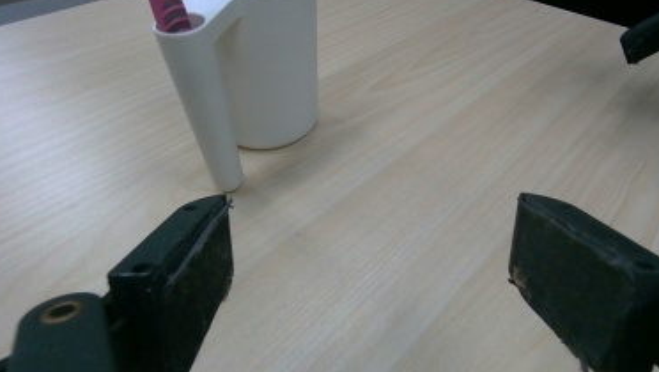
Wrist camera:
Can you tell how far the surface at (330, 261) is from the camera? Roughly is fine. Tell me briefly. Estimated at 19 centimeters.
What is the Euclidean distance between the surface at (243, 46) and the surface at (201, 6)? Roughly is fine. Tell me briefly. My estimate is 3 centimeters.
depth from camera for the surface at (631, 162)
Roughly is fine. Tell me briefly. It's roughly 24 centimeters from the lens.
Is the surface at (201, 6) located more distant from the camera compared to the surface at (574, 337)? Yes
Can you tell me which is farther away, the surface at (571, 236) or the surface at (376, 82)? Tell me briefly. The surface at (376, 82) is further away.
What is the depth value of the surface at (243, 46)? Roughly is fine. Tell me briefly. Estimated at 20 centimeters.
How far would I have to move to get from the surface at (571, 236) to the surface at (574, 337) in a straight line? Roughly is fine. Tell me briefly. Somewhere around 2 centimeters.
Could you work out the distance between the surface at (631, 162) and the surface at (330, 261)? Roughly is fine. Tell me briefly. I get 21 centimeters.
